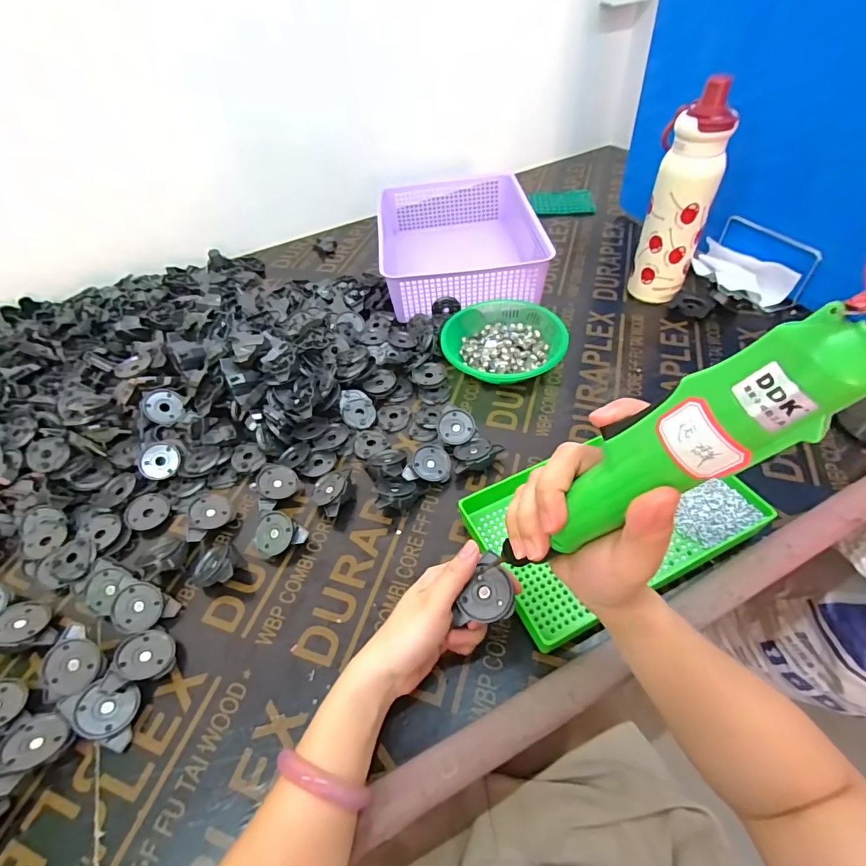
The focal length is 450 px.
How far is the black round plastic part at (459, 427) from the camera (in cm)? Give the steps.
Opposite edges: (436, 427), (476, 427)
Physical size ≈ 4.6 cm
Size in the image = 476 - 436 = 40 px
Depth = focal length * physical size / size in the image = 450 * 4.6 / 40 = 51.8 cm
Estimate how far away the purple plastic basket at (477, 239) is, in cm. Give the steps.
Opposite edges: (378, 247), (554, 248)
Physical size ≈ 29.5 cm
Size in the image = sqrt((554 - 378)^2 + (248 - 247)^2) = 176 px
Depth = focal length * physical size / size in the image = 450 * 29.5 / 176 = 75.4 cm
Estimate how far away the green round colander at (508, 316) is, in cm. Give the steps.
Opposite edges: (439, 342), (569, 342)
Physical size ≈ 17.4 cm
Size in the image = 569 - 439 = 130 px
Depth = focal length * physical size / size in the image = 450 * 17.4 / 130 = 60.2 cm
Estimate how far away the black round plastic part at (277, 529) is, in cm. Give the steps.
Opposite edges: (258, 502), (306, 540)
Physical size ≈ 6.2 cm
Size in the image = sqrt((306 - 258)^2 + (540 - 502)^2) = 61 px
Depth = focal length * physical size / size in the image = 450 * 6.2 / 61 = 45.7 cm
